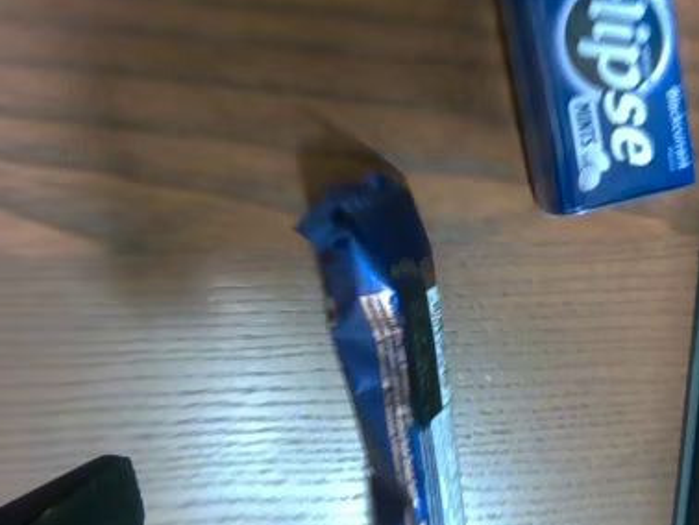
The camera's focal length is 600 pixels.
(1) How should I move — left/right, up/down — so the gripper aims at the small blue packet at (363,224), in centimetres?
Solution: Left 1.3 cm and up 2.1 cm.
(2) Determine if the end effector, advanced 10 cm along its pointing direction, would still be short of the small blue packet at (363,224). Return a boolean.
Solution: False
